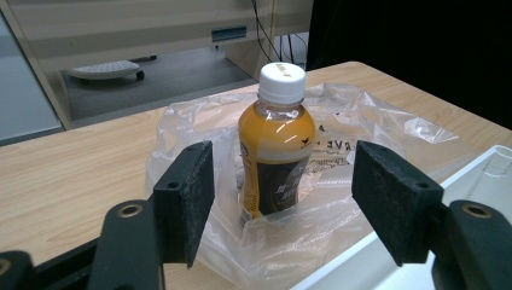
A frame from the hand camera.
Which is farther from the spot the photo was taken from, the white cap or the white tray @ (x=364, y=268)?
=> white tray
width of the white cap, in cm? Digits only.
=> 2.8
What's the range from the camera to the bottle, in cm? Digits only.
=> 17.3
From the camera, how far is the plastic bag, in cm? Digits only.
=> 15.6
